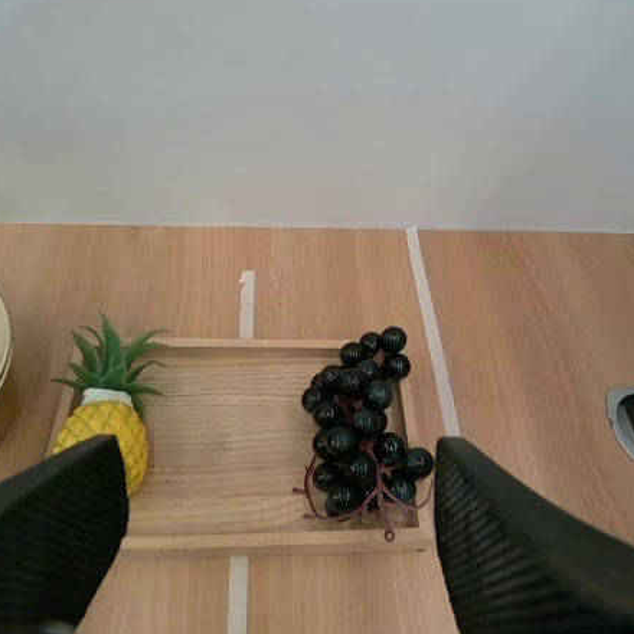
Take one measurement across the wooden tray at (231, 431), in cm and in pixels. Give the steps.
True size ~ 15.9 cm
Edges: (277, 553), (279, 340)
Size in the image = sqrt((279 - 277)**2 + (553 - 340)**2) = 213 px
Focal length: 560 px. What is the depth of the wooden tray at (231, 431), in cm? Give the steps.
Depth = focal length * true size / size in the image = 560 * 15.9 / 213 = 41.8 cm
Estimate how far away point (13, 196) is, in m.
0.500
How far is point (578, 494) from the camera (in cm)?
41.8
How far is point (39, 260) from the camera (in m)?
0.503
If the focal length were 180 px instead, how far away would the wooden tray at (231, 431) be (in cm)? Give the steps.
Depth = focal length * true size / size in the image = 180 * 15.9 / 213 = 13.4 cm
